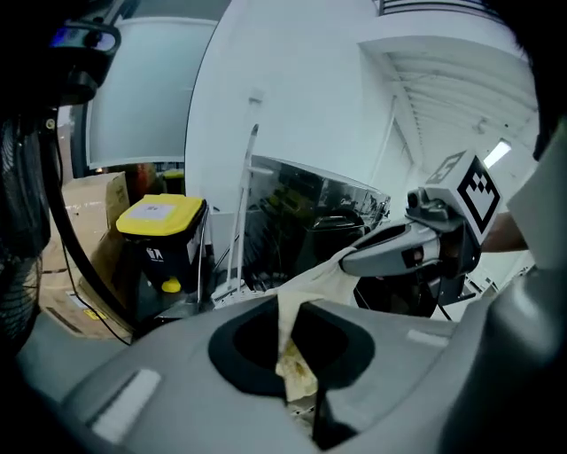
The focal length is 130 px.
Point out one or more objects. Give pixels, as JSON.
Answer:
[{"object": "cloth", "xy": [297, 360]}]

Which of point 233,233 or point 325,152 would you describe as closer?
point 233,233

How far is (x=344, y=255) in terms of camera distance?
0.487ft

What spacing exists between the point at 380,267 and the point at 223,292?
2.677ft

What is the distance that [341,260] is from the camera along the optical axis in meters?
0.147

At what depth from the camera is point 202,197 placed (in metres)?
0.770

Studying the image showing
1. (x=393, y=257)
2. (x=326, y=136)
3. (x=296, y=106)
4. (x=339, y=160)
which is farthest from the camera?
(x=339, y=160)

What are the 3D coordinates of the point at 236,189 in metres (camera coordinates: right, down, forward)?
(-0.336, -0.279, 0.881)

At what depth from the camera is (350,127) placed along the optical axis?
3.656 feet

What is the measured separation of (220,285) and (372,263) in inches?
34.41

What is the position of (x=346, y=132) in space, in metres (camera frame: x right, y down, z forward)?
(0.637, -1.002, 1.133)

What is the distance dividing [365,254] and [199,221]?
0.789 metres

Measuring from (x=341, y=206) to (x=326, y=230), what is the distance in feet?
0.266

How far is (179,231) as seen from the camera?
0.486 m

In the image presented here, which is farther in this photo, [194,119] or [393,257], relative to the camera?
[194,119]

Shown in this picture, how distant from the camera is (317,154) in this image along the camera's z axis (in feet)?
3.606

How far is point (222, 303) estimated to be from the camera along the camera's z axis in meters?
0.413

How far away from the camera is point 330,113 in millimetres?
921
